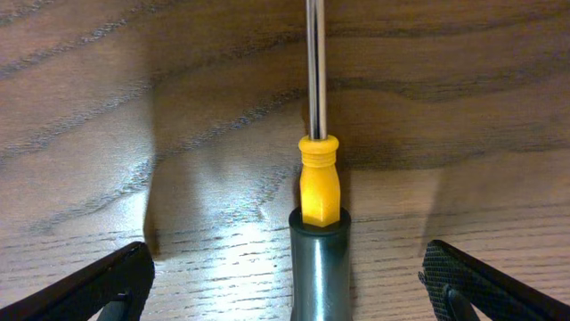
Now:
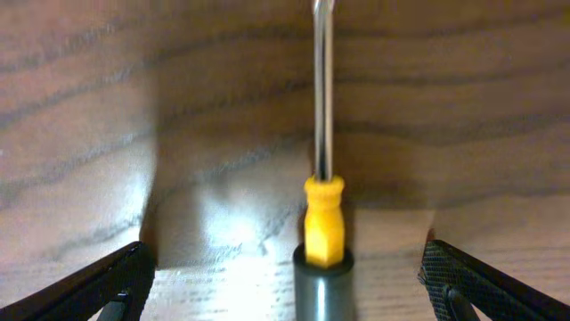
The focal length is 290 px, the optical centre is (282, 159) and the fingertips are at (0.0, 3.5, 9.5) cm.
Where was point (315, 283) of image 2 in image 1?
[312, 244]
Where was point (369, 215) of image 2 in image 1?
[365, 175]
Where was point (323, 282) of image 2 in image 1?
[320, 243]
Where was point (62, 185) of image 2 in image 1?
[48, 154]
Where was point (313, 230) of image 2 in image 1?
[309, 191]
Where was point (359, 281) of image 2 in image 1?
[356, 244]
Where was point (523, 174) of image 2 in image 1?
[521, 129]
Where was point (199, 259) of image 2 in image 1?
[194, 228]
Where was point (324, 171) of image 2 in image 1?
[318, 130]
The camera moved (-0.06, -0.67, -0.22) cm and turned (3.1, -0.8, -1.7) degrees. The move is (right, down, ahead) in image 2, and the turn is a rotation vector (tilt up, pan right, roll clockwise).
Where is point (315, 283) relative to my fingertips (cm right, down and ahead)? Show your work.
In image 1: (312, 244)
Lens distortion: small
Without the rotation = (312, 244) rotated by (-3.1, 0.8, 1.7) degrees = (314, 262)
Disparity in y = 262 - 283 = -21 px
Pixels from centre = 262 - 159 = 103 px
Depth = (focal length · move down - pixels from centre · move ahead) / disparity = (290 · (-0.67) - 103 · (-0.22)) / (-21) = (-194.3 - (-22.66)) / (-21) = -171.64 / (-21) = 8.2 cm
Right of the camera = (x - centre x) · depth / focal length = (315 - 282) · 8.2 / 290 = 0.9 cm
Down from the camera = (y - centre y) · depth / focal length = (283 - 159) · 8.2 / 290 = 3.5 cm
From the fingertips = (right, down, depth) - fingertips = (0.9, 3.5, 8.2) - (0.0, 3.5, 9.5) = (0.9, 0.0, -1.3) cm
If I closed now, would that point be between the fingertips? yes
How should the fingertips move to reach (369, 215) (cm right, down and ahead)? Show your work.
In image 1: (365, 175)
Lens distortion: small
Without the rotation = (365, 175) rotated by (-3.1, 0.8, 1.7) degrees = (369, 193)
Disparity in y = 193 - 215 = -22 px
Pixels from centre = 193 - 159 = 34 px
Depth = (focal length · move down - pixels from centre · move ahead) / disparity = (290 · (-0.67) - 34 · (-0.22)) / (-22) = (-194.3 - (-7.48)) / (-22) = -186.82 / (-22) = 8.5 cm
Right of the camera = (x - centre x) · depth / focal length = (369 - 282) · 8.5 / 290 = 2.5 cm
Down from the camera = (y - centre y) · depth / focal length = (215 - 159) · 8.5 / 290 = 1.6 cm
From the fingertips = (right, down, depth) - fingertips = (2.5, 1.6, 8.5) - (0.0, 3.5, 9.5) = (2.5, -1.9, -1.0) cm
If I closed now, would that point be between the fingertips? no
